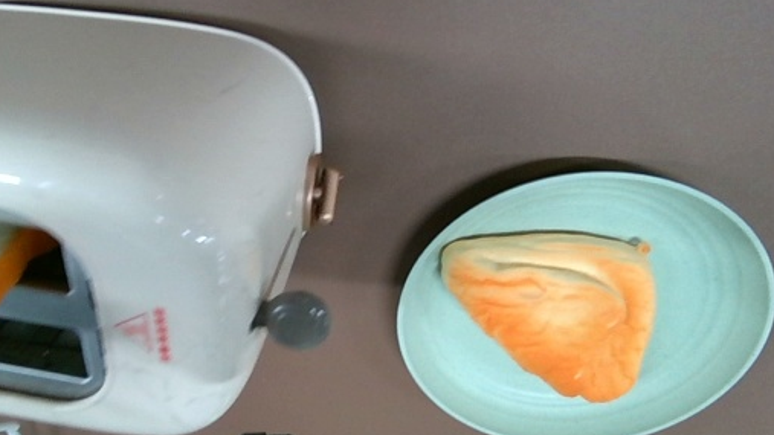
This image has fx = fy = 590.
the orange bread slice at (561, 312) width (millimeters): 98
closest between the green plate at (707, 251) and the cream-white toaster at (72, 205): cream-white toaster
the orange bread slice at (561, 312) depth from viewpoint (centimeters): 30.6
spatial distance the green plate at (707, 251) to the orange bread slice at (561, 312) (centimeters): 8.9
